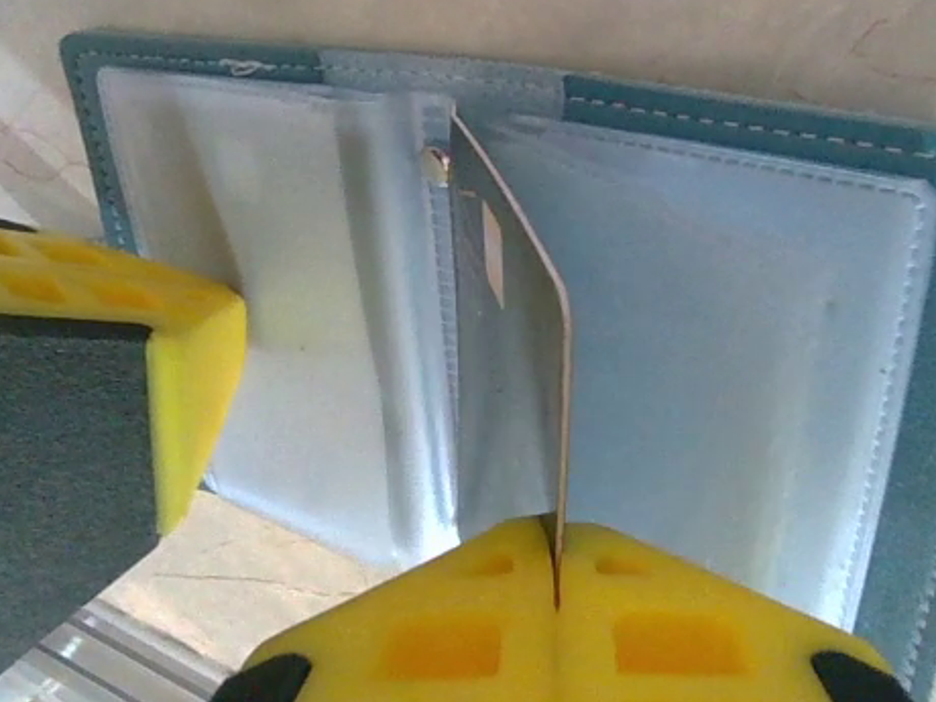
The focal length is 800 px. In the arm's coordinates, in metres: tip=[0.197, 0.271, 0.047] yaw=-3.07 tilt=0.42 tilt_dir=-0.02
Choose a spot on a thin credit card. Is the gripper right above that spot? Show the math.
Thin credit card: at (515, 314)
Going straight down, the gripper lands at: (644, 416)
Offset right in the image ≈ -0.015 m
Offset up in the image ≈ 0.020 m
Image right, in the arm's axes = (cos(yaw), sin(yaw)) = (cos(-3.07), sin(-3.07)) = (-0.997, -0.072)
Image up, in the arm's axes = (-sin(yaw), cos(yaw)) = (0.072, -0.997)
Move = offset right × image right + offset up × image up = -0.015 × (-0.997, -0.072) + 0.020 × (0.072, -0.997) = (0.016, -0.019) m
New position = tip + move = (0.197, 0.271) + (0.016, -0.019) = (0.213, 0.252) m
Length of the move = √(0.016² + (-0.019)²) = 0.025 m
Lined up (within 0.02 m)? 0.025 ≥ 0.02, so no
